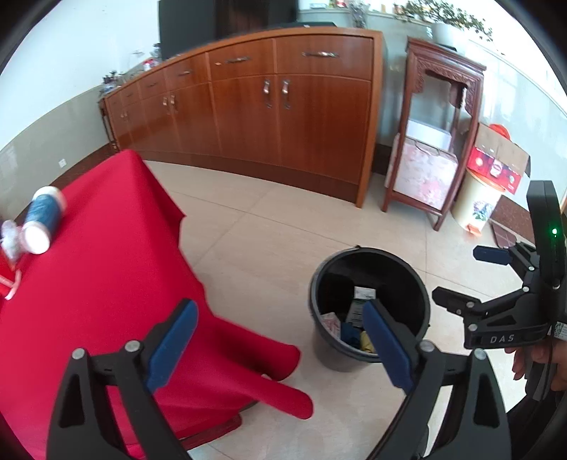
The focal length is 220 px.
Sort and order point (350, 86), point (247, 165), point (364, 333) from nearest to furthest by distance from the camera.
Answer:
point (364, 333)
point (350, 86)
point (247, 165)

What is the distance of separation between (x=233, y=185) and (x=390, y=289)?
3.039ft

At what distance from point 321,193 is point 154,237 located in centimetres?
92.2

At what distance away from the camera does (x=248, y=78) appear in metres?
0.749

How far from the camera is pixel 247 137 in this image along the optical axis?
0.984 m

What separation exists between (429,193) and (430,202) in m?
0.043

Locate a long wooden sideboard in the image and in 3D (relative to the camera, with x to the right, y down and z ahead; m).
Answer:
(266, 106), at (-0.048, -0.595, 0.820)

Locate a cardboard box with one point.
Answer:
(496, 166)

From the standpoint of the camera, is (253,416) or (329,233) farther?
(329,233)

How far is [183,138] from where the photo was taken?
1.185 m

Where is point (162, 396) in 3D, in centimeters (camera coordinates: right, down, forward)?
(-9.1, 12.2, 12.0)

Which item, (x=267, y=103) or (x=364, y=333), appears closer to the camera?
(x=364, y=333)

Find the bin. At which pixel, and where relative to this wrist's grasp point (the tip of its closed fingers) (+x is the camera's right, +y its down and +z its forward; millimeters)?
(390, 276), offset (259, 45, 314)

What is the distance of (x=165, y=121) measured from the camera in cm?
115.2

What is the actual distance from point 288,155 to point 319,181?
190 mm

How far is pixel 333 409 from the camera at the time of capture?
396 millimetres

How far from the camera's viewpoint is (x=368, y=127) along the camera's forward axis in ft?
2.245

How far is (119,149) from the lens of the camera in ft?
5.571

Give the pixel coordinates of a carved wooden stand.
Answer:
[411, 91]

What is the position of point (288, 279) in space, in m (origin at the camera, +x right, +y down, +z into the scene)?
(0.036, 0.120, 0.690)

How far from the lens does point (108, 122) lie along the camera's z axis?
155.2cm
